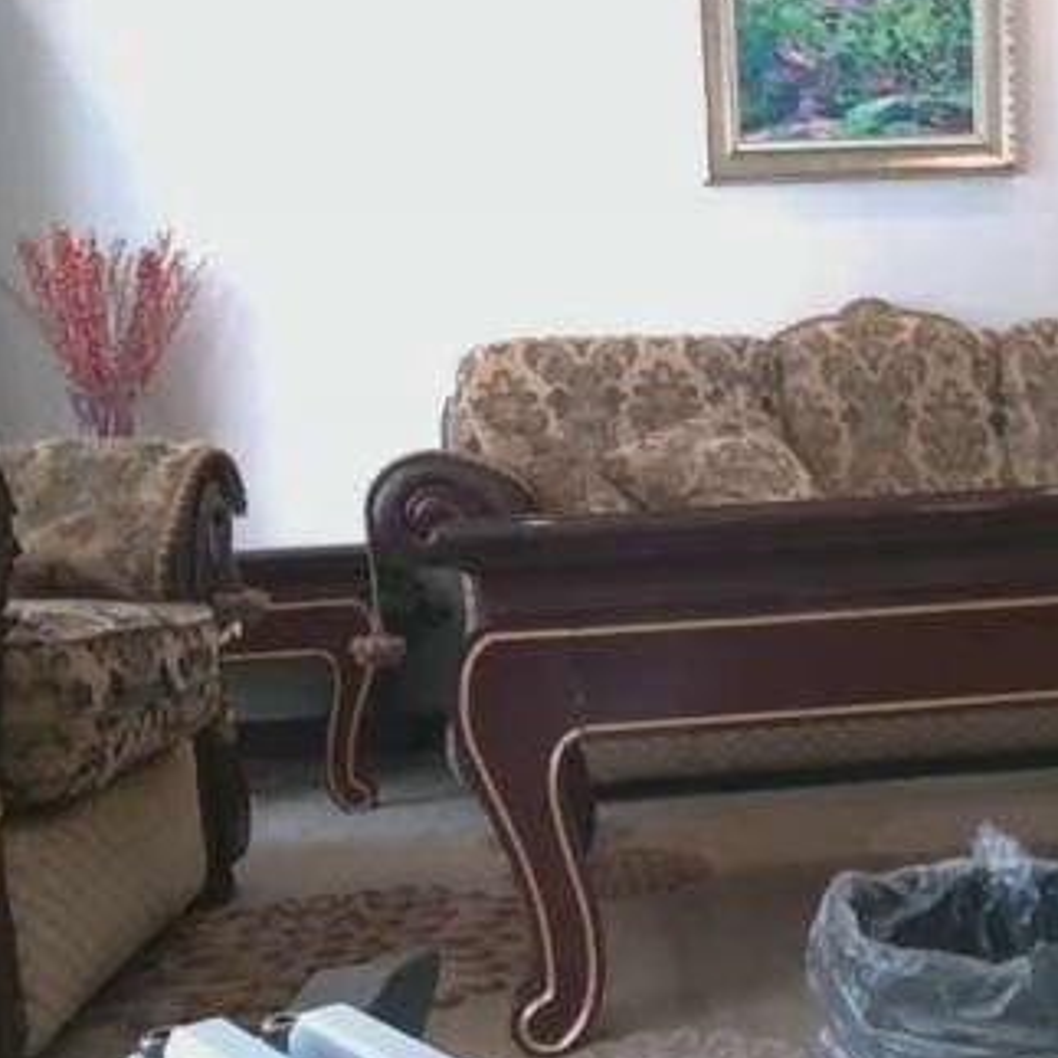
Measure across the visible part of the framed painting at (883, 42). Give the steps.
Real span ≈ 76.8 cm
Endpoints: (705, 42), (1013, 42)
Span in pixels = 1013 − 705 = 308 px
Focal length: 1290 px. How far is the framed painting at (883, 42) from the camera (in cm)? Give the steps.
Depth = focal length × real span ÷ span in pixels = 1290 × 76.8 ÷ 308 = 321.7 cm
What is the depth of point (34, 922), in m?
1.19
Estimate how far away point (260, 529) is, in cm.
314.5
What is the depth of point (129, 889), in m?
1.45
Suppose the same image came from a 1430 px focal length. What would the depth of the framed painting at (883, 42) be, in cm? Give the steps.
Depth = focal length × real span ÷ span in pixels = 1430 × 76.8 ÷ 308 = 356.6 cm
